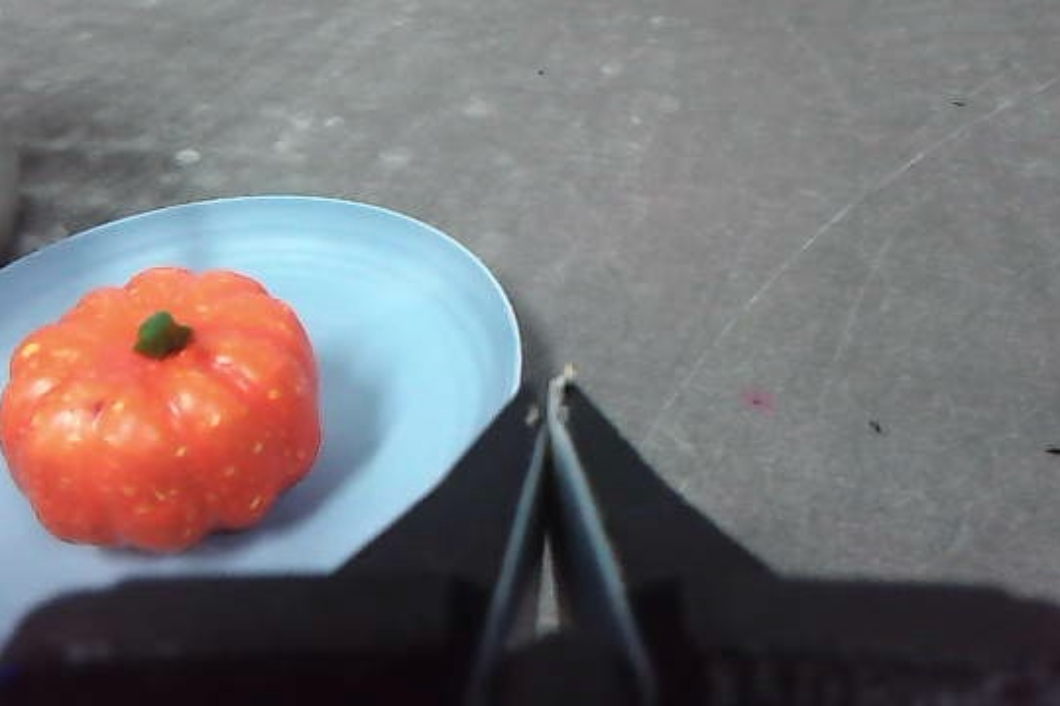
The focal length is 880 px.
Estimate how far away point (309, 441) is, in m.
0.25
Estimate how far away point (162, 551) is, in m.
0.23
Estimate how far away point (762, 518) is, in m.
0.26
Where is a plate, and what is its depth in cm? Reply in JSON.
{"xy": [412, 329], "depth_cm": 32.0}
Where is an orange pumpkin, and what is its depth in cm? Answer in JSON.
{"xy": [160, 417], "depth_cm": 21.9}
